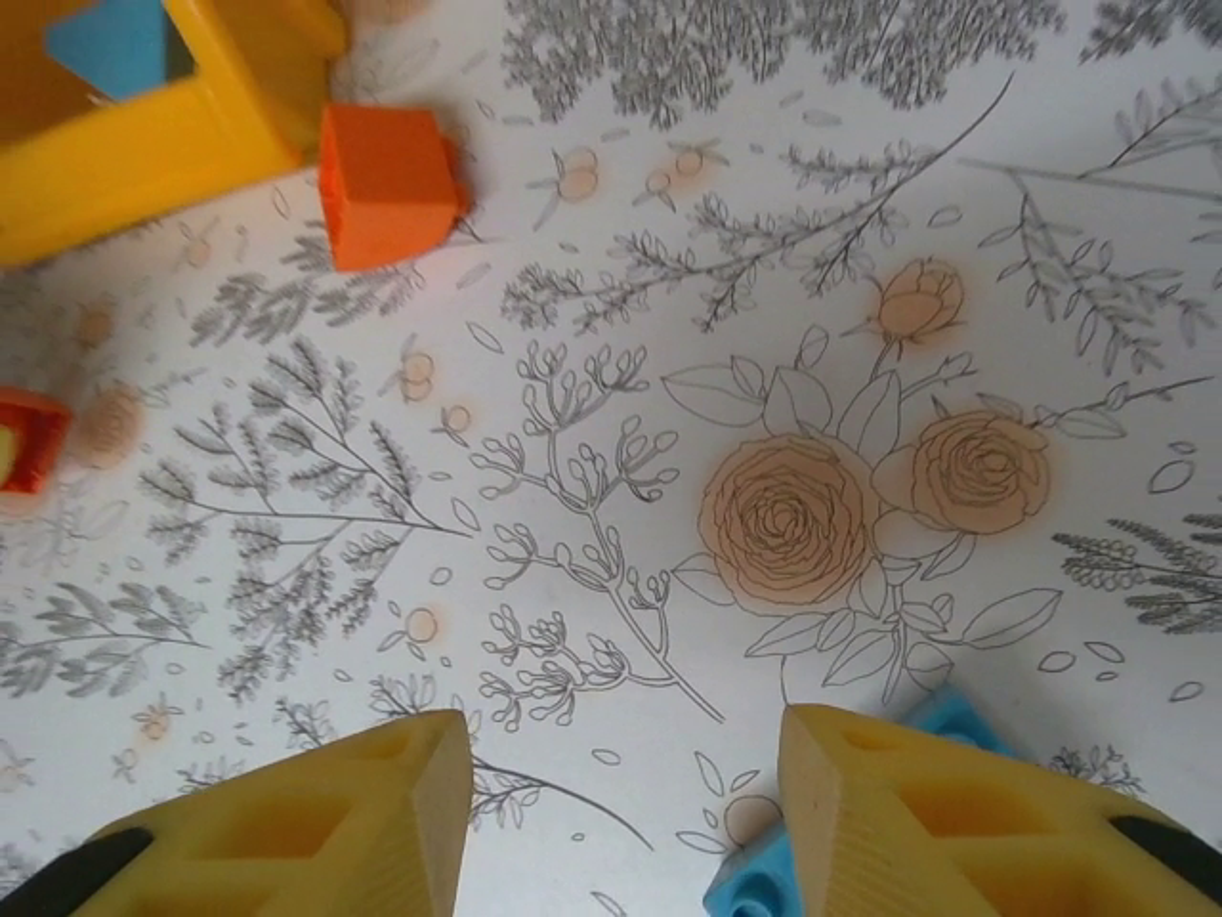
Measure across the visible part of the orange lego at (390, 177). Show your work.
Real span ≈ 3.9 cm
Opposite edges: (376, 108), (407, 257)
Span in the image = √((407 - 376)² + (257 - 108)²) = 152 px
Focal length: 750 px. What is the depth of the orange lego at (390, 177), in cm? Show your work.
Distance from the camera = focal length × real span / span in the image = 750 × 3.9 / 152 = 19.2 cm
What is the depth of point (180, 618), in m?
0.221
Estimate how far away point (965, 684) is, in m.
0.150
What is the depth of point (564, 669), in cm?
17.9
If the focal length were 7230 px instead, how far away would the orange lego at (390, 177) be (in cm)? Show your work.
Distance from the camera = focal length × real span / span in the image = 7230 × 3.9 / 152 = 185.5 cm
